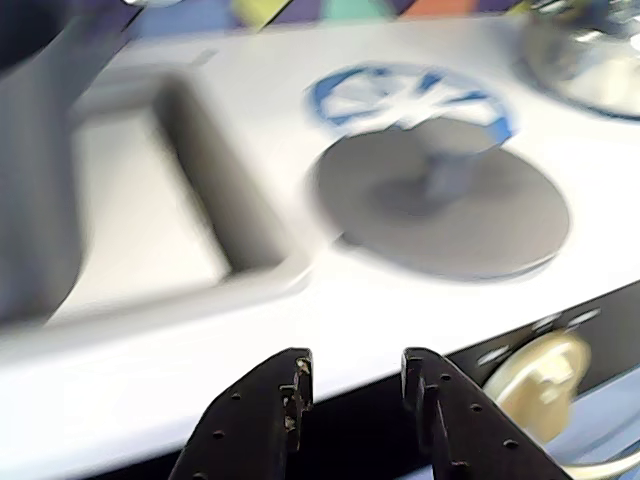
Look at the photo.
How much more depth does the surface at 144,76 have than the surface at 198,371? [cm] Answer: 13.7
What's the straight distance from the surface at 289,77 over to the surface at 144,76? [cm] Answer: 8.0
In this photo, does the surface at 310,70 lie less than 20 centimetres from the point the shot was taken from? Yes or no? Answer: no
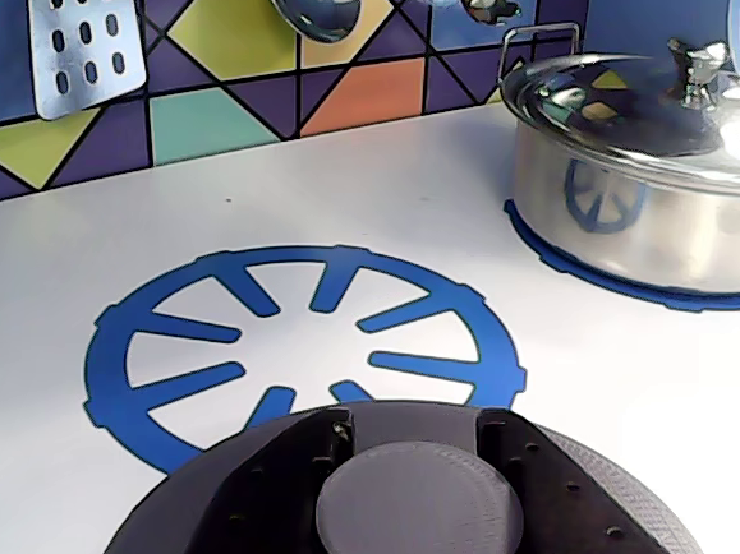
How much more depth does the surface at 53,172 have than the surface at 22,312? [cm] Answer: 6.9
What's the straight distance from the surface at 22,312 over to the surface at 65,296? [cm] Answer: 1.3
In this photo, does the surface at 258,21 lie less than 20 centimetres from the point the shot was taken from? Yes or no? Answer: no
